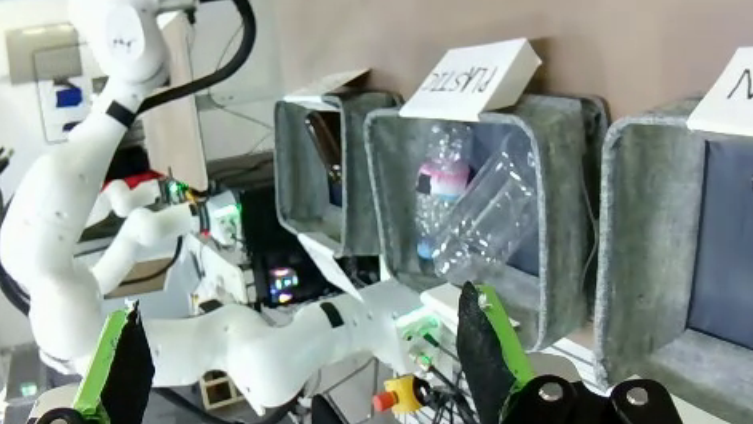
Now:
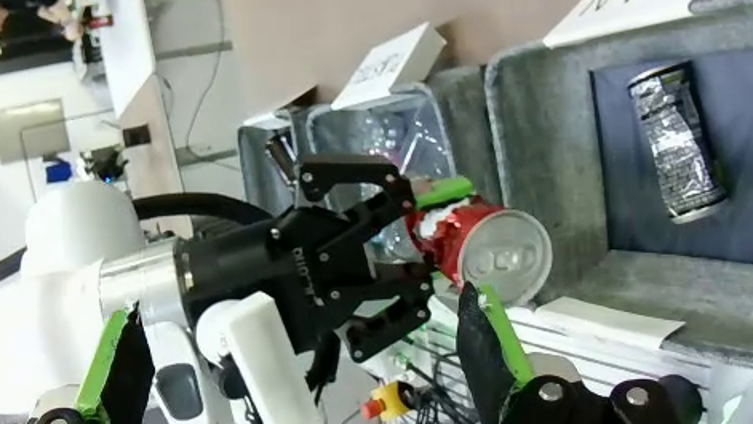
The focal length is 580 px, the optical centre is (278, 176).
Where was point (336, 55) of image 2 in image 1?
[398, 41]
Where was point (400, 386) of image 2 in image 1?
[416, 381]
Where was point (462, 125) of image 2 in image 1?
[559, 173]
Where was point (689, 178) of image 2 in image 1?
out of view
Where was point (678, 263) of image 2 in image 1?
out of view
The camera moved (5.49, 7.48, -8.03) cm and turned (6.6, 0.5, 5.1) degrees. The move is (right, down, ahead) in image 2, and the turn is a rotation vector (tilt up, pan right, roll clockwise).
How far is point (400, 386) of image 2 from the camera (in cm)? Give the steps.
Same point in image 1: (416, 381)
Lens distortion: too large to triangulate
Depth by eye ~ 110.2 cm
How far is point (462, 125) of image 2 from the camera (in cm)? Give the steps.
Same point in image 1: (559, 173)
Lens distortion: too large to triangulate
Depth by eye ~ 51.6 cm
